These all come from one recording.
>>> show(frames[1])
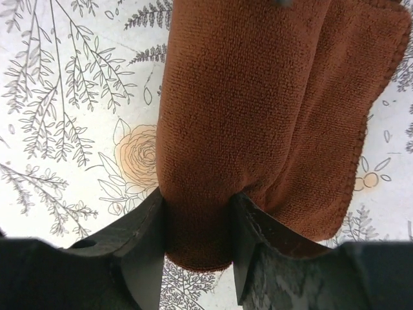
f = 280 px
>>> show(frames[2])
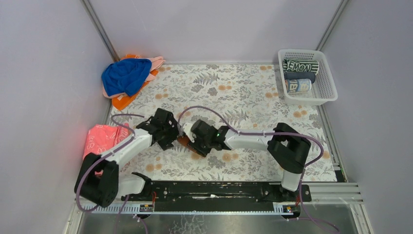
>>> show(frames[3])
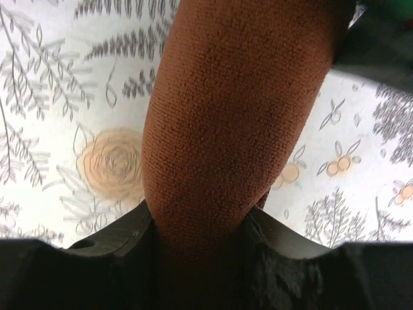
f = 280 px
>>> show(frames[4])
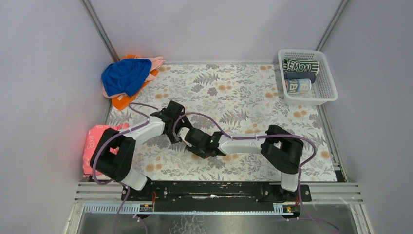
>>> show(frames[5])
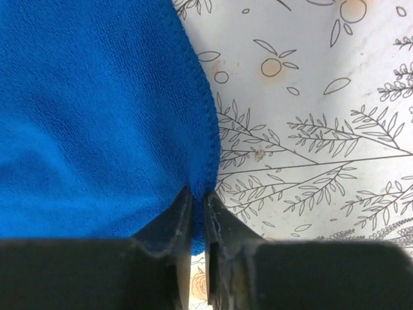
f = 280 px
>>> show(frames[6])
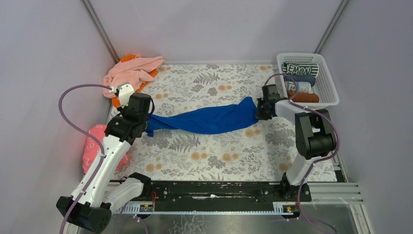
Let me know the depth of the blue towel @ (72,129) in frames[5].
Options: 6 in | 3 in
6 in
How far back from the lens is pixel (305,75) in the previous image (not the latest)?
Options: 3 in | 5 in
5 in
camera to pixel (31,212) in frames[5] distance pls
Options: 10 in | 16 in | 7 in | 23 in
7 in
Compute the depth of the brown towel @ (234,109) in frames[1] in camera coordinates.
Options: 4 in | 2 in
4 in
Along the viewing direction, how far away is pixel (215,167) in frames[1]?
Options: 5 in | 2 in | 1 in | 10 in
5 in
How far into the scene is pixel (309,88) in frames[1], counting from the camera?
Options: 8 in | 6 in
6 in
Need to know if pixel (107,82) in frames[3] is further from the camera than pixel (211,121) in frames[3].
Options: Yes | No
Yes
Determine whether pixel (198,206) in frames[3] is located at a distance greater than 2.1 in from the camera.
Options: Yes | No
Yes
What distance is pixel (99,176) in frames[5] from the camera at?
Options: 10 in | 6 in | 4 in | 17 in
6 in
